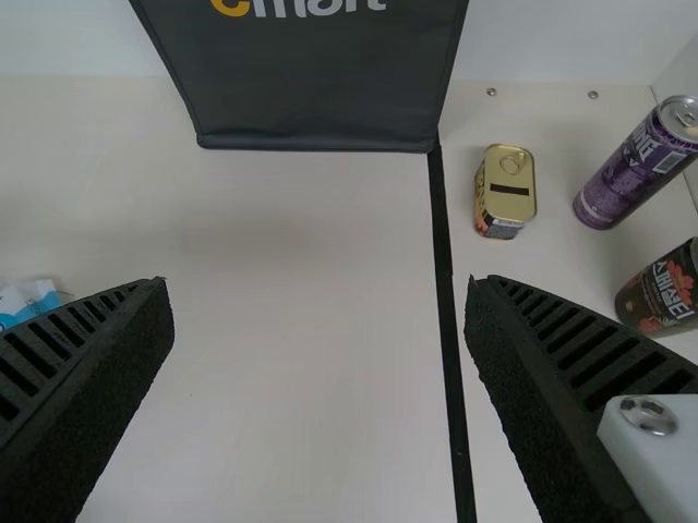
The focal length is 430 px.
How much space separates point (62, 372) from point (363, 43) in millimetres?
407

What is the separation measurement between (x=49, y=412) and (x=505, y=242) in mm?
480

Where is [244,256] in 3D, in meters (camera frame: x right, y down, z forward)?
(-0.116, -0.005, 0.474)

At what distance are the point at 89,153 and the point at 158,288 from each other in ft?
1.726

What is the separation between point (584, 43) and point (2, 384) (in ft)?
2.183

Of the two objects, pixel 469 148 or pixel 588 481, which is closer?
pixel 588 481

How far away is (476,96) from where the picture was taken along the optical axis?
0.583 meters

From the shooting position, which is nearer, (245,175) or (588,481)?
(588,481)

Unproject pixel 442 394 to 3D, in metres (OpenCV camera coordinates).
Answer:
(0.090, 0.131, 0.416)

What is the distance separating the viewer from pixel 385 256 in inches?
18.81

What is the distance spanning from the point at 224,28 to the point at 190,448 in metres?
0.389

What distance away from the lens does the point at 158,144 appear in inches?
21.16

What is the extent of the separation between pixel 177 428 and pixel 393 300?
245 millimetres

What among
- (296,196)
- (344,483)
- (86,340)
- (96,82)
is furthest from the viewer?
(96,82)

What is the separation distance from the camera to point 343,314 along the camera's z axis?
1.472 feet

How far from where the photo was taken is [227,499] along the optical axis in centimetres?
37.5

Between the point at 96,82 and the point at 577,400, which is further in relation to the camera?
the point at 96,82

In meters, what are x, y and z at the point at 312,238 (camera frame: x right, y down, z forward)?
(-0.042, -0.026, 0.486)

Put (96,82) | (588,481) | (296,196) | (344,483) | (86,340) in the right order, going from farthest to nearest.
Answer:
1. (96,82)
2. (296,196)
3. (344,483)
4. (86,340)
5. (588,481)

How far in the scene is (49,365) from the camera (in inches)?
3.05

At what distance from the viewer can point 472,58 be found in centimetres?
56.7

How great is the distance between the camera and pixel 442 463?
0.391 metres

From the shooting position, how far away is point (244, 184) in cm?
51.4
